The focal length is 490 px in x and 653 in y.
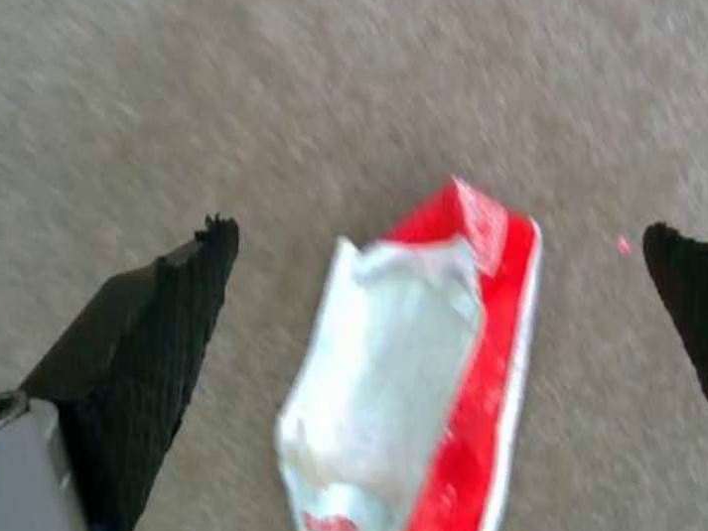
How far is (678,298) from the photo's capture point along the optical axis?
102 mm

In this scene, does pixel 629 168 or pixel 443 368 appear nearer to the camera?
pixel 443 368

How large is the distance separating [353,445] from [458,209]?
3.10 inches

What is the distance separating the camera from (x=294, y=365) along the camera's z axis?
0.22 m

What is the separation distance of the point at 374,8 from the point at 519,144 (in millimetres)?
92

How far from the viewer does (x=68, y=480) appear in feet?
0.23

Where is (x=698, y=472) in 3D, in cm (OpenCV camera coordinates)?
(18.6, 8.4, 24.5)

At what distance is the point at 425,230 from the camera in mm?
193

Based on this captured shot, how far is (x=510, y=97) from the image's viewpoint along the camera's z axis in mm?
247

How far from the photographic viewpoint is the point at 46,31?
21.5 cm

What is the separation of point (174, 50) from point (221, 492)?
146mm

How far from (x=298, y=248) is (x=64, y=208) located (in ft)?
0.31

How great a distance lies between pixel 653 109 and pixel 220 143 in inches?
9.38

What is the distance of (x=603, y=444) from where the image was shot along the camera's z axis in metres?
0.24

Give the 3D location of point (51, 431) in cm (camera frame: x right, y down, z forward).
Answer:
(-4.0, 1.6, 6.9)

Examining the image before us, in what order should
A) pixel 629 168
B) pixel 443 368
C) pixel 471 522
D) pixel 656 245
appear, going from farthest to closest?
pixel 629 168
pixel 471 522
pixel 443 368
pixel 656 245

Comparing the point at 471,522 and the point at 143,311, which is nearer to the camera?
the point at 143,311

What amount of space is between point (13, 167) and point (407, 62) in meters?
0.17

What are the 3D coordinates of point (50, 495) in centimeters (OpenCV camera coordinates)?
(-3.7, 2.1, 6.4)

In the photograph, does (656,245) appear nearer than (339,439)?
Yes

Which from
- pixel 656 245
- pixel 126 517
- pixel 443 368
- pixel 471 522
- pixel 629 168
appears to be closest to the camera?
pixel 126 517

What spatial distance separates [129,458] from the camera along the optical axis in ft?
0.27

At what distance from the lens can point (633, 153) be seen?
0.26m
